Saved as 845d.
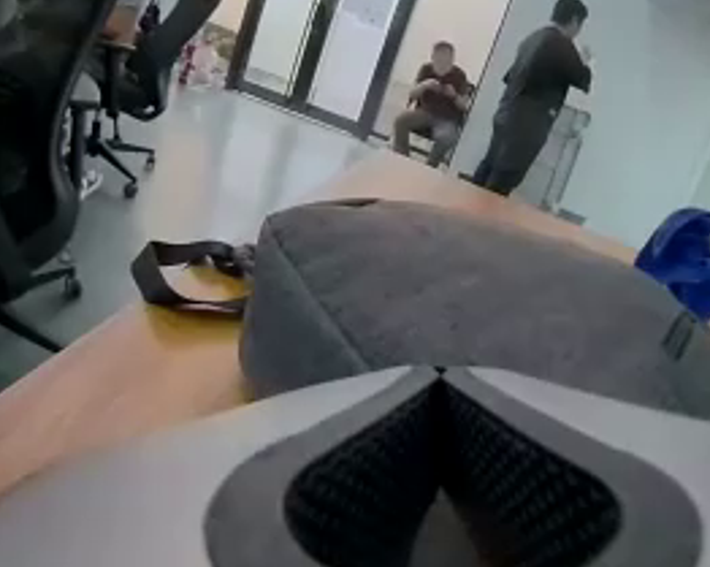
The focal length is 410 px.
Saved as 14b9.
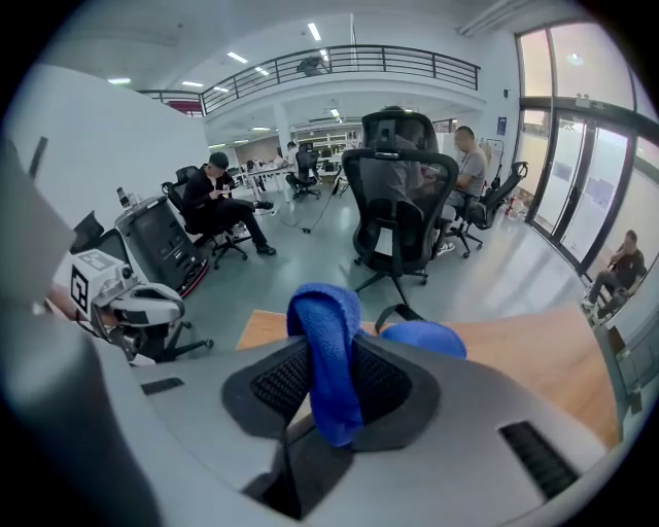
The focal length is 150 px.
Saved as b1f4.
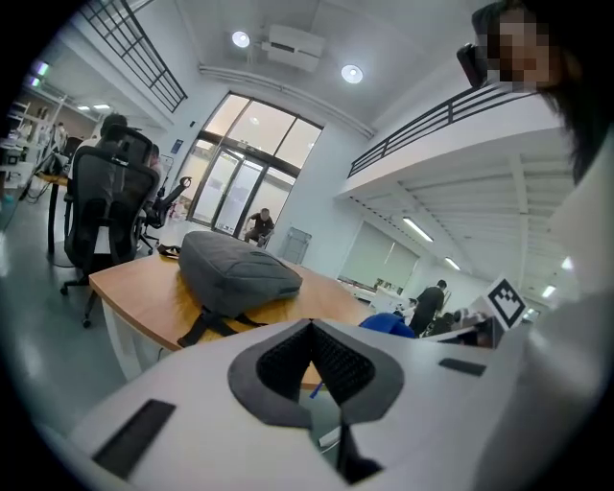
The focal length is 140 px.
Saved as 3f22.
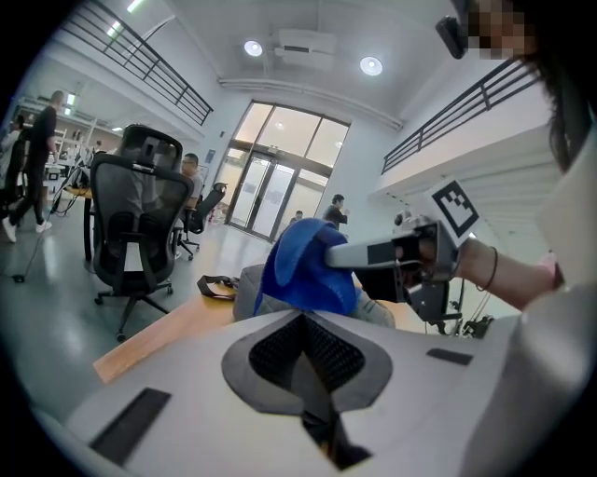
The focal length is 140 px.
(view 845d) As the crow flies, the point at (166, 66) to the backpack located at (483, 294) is 6.9 ft.
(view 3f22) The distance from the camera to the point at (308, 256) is 0.5 ft.
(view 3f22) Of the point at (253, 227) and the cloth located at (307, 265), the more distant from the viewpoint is the point at (253, 227).
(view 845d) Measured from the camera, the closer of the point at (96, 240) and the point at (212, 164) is the point at (96, 240).
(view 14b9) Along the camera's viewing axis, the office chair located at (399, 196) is 2.2 ft out.
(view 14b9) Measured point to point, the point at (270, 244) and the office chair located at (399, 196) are 5.6 ft apart.
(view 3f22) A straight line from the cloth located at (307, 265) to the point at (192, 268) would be 6.2 ft long.
